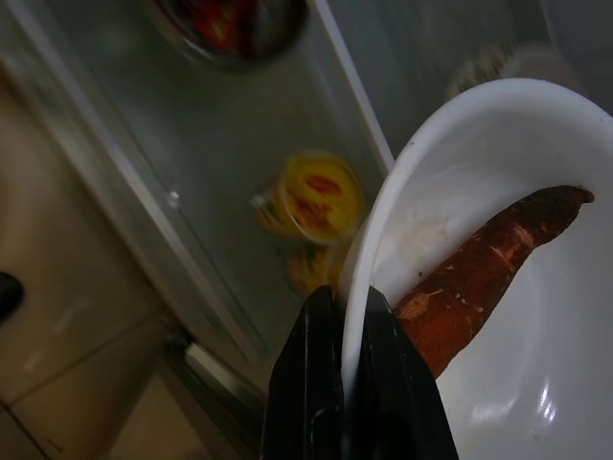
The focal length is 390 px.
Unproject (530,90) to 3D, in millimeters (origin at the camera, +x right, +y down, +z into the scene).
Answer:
(61, -37, 106)

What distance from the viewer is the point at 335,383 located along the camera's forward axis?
0.067 metres

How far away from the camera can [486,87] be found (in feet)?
0.327

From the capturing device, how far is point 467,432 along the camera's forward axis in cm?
13.8

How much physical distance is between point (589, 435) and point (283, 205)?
0.225 m

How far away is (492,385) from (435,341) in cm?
6.1

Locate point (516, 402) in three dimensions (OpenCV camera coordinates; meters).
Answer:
(0.080, 0.067, 0.147)

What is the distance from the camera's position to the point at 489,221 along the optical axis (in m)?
0.134

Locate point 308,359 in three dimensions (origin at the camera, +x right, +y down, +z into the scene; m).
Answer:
(0.000, 0.025, 0.072)

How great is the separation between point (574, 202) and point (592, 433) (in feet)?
0.284

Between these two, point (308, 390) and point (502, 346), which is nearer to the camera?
point (308, 390)

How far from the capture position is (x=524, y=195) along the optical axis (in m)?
0.142

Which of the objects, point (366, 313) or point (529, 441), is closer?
point (366, 313)

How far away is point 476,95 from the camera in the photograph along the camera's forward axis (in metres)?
0.097

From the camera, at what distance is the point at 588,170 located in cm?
13.3

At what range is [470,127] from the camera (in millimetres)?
108

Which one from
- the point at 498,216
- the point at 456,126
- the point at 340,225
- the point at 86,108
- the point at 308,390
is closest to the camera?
the point at 308,390

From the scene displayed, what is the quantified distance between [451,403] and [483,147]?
0.089 meters

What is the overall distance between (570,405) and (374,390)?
4.91 inches

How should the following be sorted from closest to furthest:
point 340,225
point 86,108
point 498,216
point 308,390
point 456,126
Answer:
point 308,390 → point 456,126 → point 498,216 → point 340,225 → point 86,108

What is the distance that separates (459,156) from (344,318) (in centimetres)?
7.4

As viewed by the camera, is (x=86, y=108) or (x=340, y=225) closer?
(x=340, y=225)

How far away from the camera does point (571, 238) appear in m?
0.150
